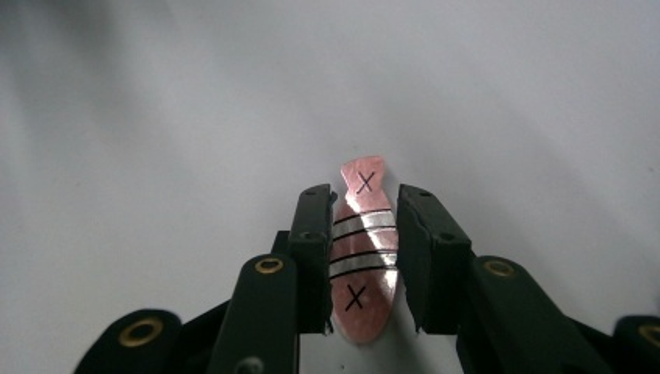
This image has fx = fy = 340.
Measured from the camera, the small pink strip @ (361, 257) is 92 mm away.
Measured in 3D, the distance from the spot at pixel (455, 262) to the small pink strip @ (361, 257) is 29 mm.
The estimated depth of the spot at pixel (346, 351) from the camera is 92 mm.
